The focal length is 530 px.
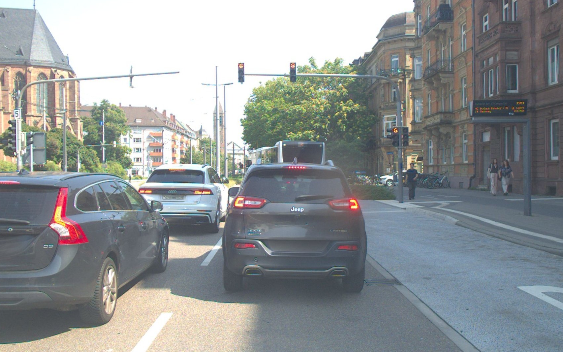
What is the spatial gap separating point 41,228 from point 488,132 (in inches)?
1292

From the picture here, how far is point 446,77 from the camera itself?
128ft

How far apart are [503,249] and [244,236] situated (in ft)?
19.0

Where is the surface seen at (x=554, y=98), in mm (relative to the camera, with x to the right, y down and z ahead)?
(12993, -3526, 25369)

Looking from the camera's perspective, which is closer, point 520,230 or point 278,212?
point 278,212

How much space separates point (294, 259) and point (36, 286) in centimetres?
277

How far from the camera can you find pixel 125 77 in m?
23.0

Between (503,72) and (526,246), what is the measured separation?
20585 mm

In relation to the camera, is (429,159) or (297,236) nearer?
(297,236)

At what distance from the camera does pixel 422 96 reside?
47139 mm

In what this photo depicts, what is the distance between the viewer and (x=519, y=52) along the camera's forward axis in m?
28.2

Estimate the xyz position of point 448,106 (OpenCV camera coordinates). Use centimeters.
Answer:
(1278, -507, 4068)

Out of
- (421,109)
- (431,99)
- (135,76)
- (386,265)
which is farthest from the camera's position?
(421,109)

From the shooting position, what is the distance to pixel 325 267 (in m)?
6.23

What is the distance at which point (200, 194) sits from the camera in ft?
41.3

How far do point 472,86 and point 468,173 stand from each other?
18.3 feet

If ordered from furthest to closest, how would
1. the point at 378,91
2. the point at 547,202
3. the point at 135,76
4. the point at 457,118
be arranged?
1. the point at 378,91
2. the point at 457,118
3. the point at 135,76
4. the point at 547,202

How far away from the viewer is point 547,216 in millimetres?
15474

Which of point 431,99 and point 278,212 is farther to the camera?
point 431,99

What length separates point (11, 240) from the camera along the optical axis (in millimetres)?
4747

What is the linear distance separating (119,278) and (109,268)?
78cm

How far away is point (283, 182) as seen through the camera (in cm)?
631

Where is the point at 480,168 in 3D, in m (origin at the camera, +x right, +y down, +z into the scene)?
(12.90, -0.50, 34.65)
